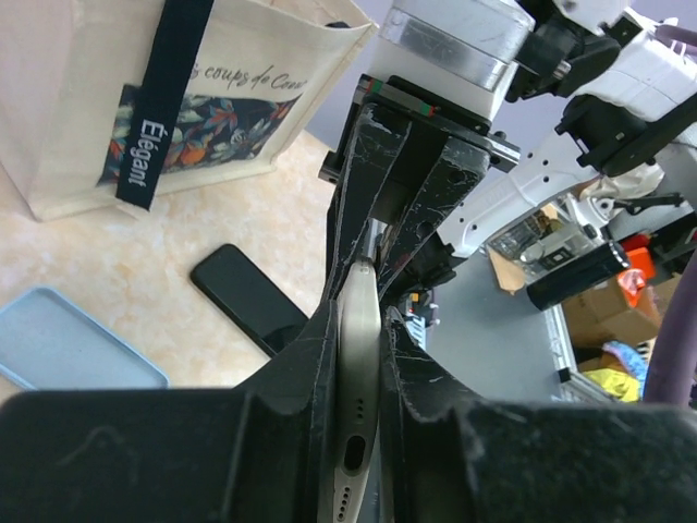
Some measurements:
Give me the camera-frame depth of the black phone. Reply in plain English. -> The black phone has a depth from the camera of 503 mm.
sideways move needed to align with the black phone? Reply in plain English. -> The left-right offset of the black phone with respect to the end effector is 155 mm to the left.
